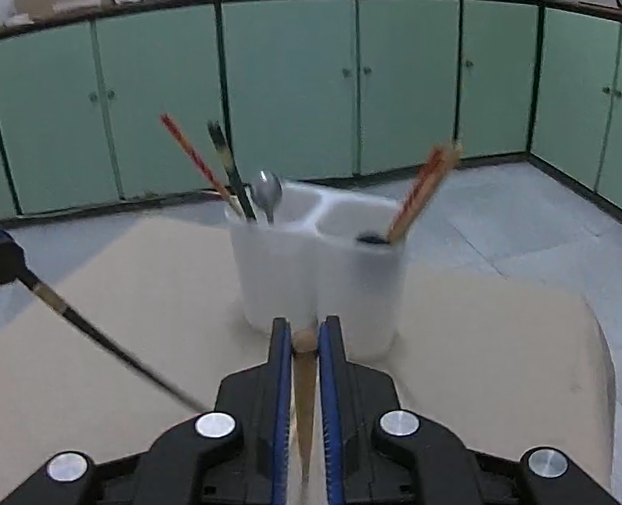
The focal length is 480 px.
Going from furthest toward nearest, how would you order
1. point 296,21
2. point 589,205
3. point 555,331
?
point 589,205, point 296,21, point 555,331

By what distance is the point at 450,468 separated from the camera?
0.072m

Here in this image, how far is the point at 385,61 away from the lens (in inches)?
65.72

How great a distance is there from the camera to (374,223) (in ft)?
1.314

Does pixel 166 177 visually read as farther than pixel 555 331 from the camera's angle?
Yes

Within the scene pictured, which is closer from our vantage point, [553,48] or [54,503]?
[54,503]

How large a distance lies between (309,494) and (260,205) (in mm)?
242

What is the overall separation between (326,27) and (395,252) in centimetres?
143.7

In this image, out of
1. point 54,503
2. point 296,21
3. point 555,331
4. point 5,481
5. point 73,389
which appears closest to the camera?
point 54,503

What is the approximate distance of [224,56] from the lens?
154.0 cm

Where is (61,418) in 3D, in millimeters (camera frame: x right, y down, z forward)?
(-206, 143, 347)

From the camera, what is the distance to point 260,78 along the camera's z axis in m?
1.605

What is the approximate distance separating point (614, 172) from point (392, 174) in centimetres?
92.2

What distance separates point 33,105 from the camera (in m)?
1.447

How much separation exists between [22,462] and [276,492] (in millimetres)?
341

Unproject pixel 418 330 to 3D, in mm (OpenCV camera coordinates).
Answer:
(101, 74, 444)

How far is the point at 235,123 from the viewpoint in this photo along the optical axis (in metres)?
1.673

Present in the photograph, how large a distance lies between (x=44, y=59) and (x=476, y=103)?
1.702m

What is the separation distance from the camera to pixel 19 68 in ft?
4.481

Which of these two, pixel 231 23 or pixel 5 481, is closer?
pixel 5 481

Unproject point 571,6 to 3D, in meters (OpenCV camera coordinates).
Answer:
(1.059, -0.960, 1.543)

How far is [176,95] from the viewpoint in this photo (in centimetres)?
157.1

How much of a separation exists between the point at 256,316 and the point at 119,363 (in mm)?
135
